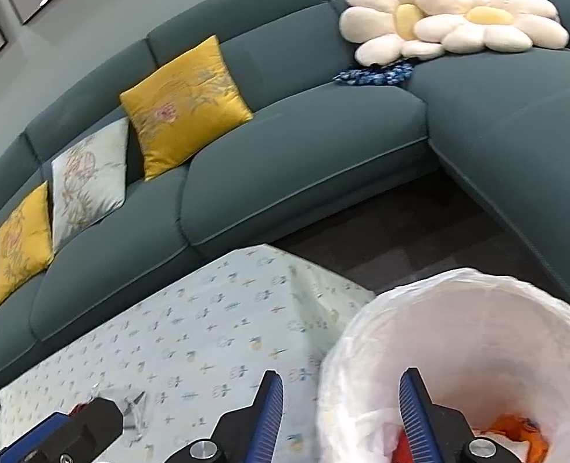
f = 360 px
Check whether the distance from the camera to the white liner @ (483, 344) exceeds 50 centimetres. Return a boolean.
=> False
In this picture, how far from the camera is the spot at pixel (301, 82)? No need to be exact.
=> 124 centimetres
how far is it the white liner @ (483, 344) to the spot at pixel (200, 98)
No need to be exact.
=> 111 centimetres
